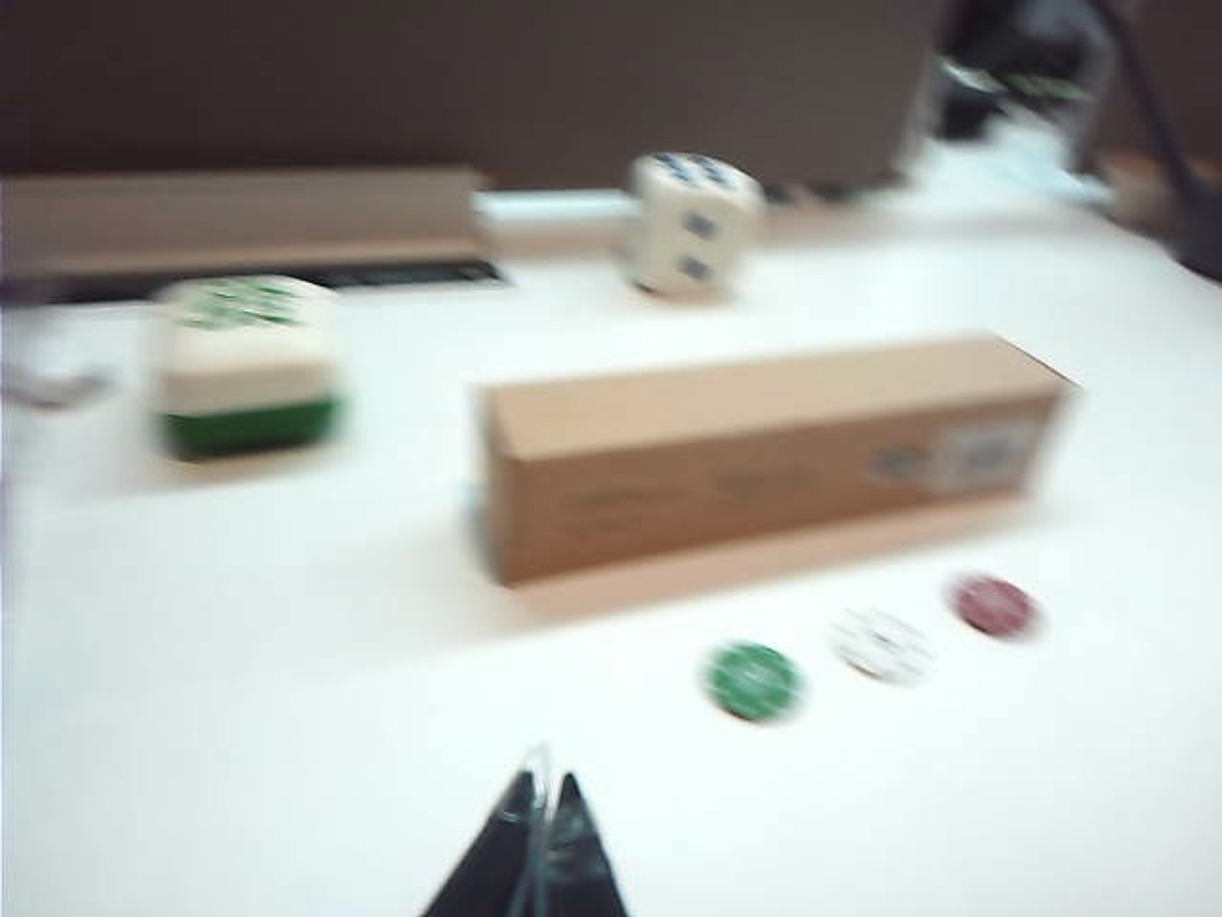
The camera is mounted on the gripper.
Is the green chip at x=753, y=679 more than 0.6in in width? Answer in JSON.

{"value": true}

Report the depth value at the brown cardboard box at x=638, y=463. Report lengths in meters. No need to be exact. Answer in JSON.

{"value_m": 0.36}

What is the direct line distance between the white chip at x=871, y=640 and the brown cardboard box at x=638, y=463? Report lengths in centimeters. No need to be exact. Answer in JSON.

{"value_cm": 12}

